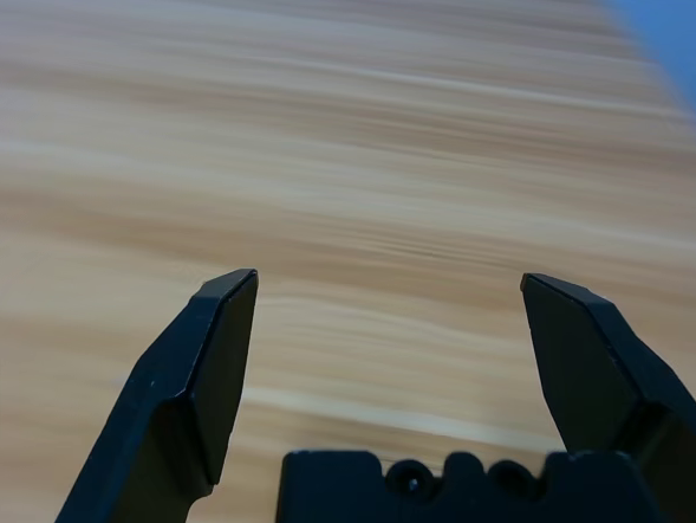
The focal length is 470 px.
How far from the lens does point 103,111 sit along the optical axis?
1.339 ft

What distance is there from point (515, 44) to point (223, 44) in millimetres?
322

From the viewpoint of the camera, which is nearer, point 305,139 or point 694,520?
point 694,520

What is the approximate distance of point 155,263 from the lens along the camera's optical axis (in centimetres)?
27.7

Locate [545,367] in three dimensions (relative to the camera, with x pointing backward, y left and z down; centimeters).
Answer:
(-11.3, -4.8, 2.6)

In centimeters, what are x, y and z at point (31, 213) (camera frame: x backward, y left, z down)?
(-31.2, 21.4, -3.2)

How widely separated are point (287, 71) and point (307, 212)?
0.721 feet

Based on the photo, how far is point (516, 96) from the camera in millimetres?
437

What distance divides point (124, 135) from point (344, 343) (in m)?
0.28

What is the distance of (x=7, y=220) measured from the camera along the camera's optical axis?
1.006 ft

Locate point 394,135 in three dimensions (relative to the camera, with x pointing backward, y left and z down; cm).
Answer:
(-38.4, -3.8, -10.3)

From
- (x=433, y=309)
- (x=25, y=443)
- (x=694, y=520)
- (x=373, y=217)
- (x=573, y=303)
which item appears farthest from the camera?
(x=373, y=217)

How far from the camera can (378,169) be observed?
1.145 ft

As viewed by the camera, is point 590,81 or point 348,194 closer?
point 348,194

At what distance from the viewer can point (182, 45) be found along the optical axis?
49.3cm

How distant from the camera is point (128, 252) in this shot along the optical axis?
11.18 inches

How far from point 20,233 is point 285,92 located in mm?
247

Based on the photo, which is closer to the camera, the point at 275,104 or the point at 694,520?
the point at 694,520

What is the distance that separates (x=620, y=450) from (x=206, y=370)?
0.08 m

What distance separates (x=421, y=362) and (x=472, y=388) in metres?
0.03

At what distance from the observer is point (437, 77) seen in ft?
1.50

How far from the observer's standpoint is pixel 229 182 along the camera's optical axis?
33.8 centimetres

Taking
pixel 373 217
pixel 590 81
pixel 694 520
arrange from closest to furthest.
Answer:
pixel 694 520, pixel 373 217, pixel 590 81
